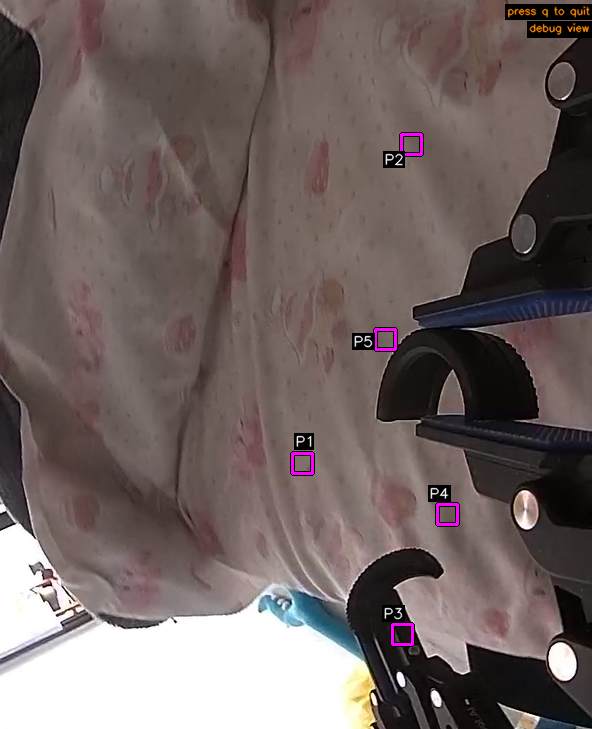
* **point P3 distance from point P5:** 133 mm
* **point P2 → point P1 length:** 191 mm
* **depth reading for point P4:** 225 mm
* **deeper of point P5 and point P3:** point P5
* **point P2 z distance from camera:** 191 mm
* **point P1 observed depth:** 301 mm
